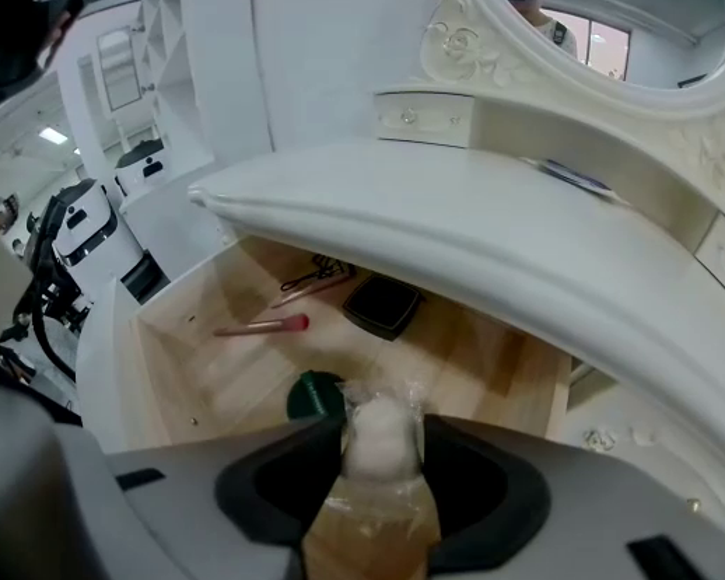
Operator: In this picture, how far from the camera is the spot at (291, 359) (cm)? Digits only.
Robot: 19.0
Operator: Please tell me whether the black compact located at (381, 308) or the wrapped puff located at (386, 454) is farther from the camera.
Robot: black compact
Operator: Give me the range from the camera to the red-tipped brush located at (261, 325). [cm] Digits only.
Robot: 21.7
